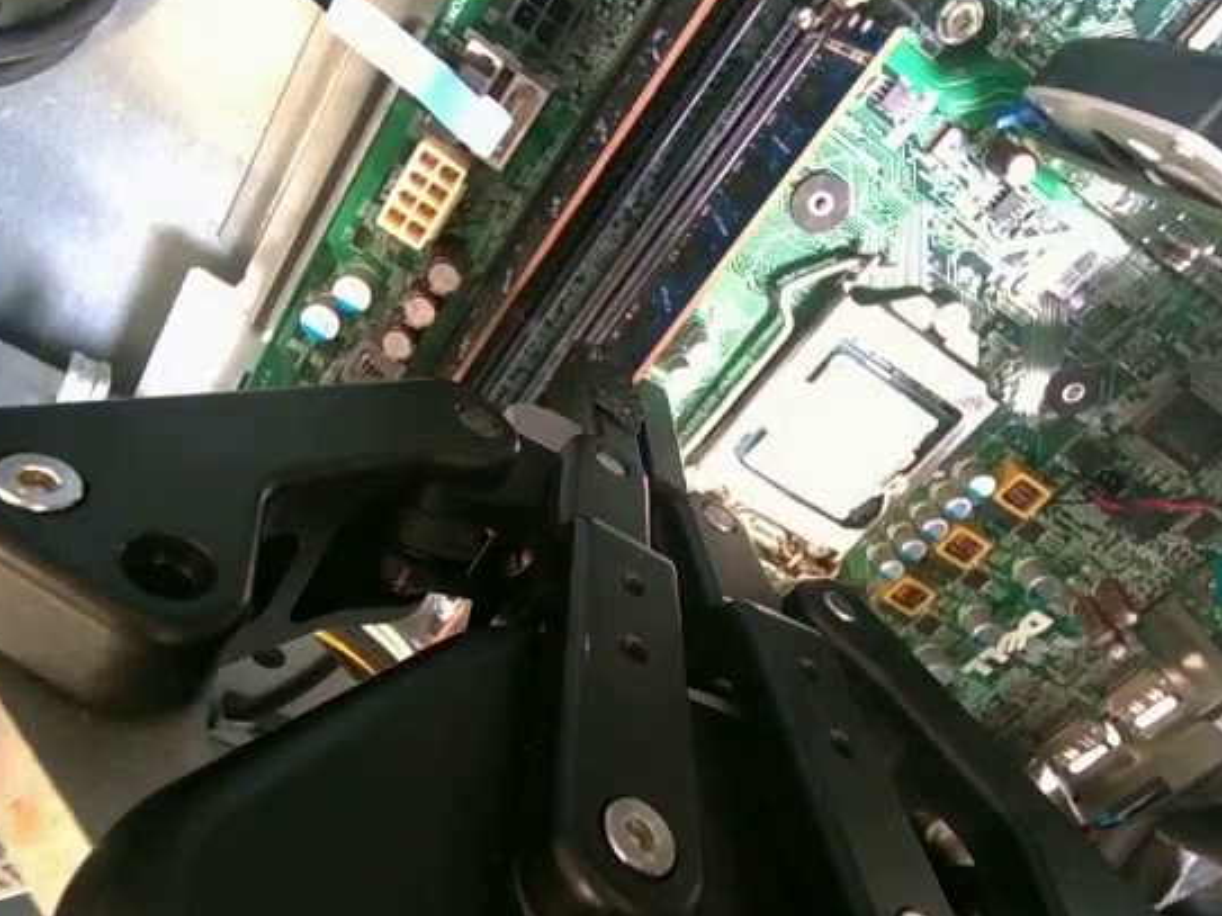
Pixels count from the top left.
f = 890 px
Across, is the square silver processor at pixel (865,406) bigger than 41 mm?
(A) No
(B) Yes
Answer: (B) Yes
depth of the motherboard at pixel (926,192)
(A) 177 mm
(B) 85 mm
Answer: (A) 177 mm
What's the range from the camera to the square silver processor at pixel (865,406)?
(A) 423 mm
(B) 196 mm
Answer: (B) 196 mm
